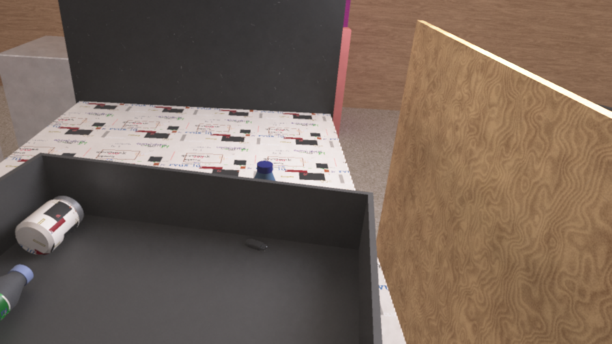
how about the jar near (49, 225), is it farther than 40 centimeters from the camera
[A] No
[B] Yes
[B]

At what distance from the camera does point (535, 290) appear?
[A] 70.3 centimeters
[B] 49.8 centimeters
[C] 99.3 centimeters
[A]

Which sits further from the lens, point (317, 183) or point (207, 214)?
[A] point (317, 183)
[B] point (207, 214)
[A]

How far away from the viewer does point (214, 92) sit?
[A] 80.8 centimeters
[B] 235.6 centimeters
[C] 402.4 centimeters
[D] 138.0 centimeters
[D]

